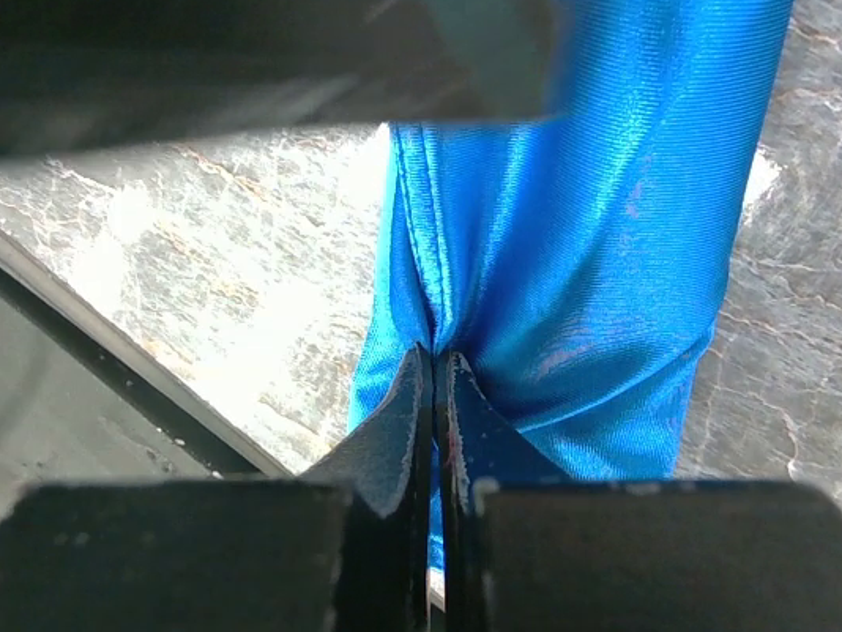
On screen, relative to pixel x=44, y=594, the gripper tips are higher.
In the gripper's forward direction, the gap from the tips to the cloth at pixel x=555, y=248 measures 1 centimeter.
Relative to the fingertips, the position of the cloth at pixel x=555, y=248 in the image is higher.
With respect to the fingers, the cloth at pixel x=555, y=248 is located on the right.
